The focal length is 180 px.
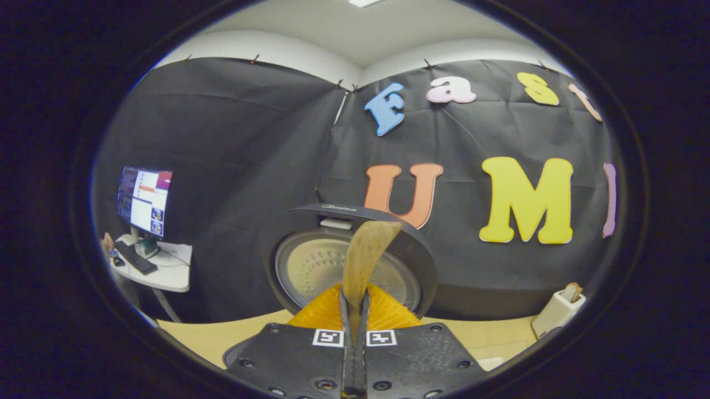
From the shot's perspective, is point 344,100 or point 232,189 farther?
point 344,100

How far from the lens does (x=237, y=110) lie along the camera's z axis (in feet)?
2.58

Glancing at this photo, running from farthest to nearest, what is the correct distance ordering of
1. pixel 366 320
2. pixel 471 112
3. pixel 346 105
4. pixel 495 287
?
pixel 346 105
pixel 471 112
pixel 495 287
pixel 366 320

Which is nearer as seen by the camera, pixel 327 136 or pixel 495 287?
pixel 495 287

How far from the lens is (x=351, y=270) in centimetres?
11.5

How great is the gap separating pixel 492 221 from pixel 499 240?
0.07 metres

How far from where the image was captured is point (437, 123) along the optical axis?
0.62 metres

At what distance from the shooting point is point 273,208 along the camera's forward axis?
897 millimetres

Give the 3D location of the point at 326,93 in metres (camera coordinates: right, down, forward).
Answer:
(-0.177, -0.971, 0.988)

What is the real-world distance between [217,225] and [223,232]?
60 mm

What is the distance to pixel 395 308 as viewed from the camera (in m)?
0.10

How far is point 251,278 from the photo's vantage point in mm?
884

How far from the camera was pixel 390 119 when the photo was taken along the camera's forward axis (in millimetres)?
792

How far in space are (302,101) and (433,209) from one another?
104.3 centimetres

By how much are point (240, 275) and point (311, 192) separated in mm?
698

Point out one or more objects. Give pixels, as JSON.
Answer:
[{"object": "lid", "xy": [310, 266]}]

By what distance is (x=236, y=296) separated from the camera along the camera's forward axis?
0.84 m

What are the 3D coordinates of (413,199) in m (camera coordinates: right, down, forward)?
(0.232, -0.073, 0.665)
